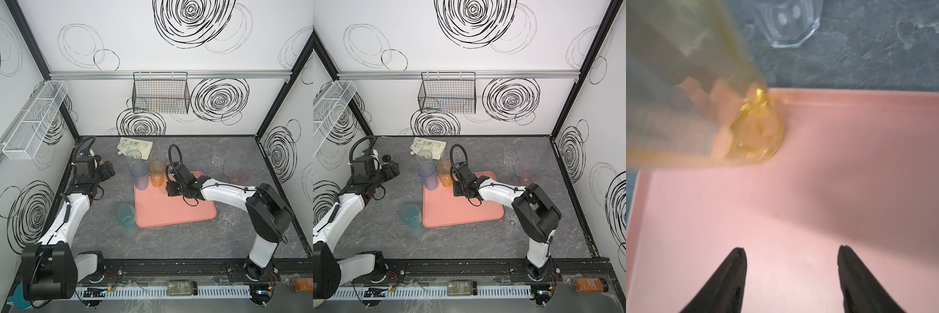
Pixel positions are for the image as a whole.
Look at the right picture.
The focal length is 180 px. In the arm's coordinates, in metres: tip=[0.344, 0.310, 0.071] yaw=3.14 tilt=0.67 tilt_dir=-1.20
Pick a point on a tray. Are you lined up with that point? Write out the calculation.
Tray: pixel (871, 190)
Where the gripper would land if lowered straight down: (807, 229)
Gap right in the image ≈ 0.053 m
Gap up in the image ≈ 0.030 m
Image right, in the arm's axes = (cos(yaw), sin(yaw)) = (cos(3.14), sin(3.14)) = (-1.000, 0.002)
Image up, in the arm's axes = (-sin(yaw), cos(yaw)) = (-0.002, -1.000)
Move = gap right × image right + gap up × image up = 0.053 × (-1.000, 0.002) + 0.030 × (-0.002, -1.000) = (-0.053, -0.030) m
Goal = tip + move = (0.344, 0.310) + (-0.053, -0.030) = (0.291, 0.280) m
Distance to move = √((-0.053)² + (-0.030)²) = 0.061 m
Lined up (within 0.02 m)? 0.061 ≥ 0.02, so no
